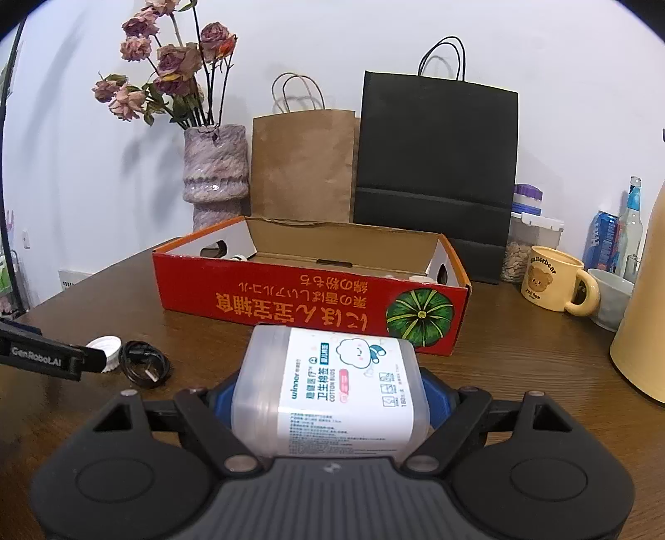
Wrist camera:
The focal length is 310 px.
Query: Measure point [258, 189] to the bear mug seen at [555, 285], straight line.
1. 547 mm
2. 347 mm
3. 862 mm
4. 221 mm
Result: 1.
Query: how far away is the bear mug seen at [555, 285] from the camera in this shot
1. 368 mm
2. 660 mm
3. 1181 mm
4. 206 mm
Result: 1.
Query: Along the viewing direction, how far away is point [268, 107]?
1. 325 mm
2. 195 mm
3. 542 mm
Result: 3.
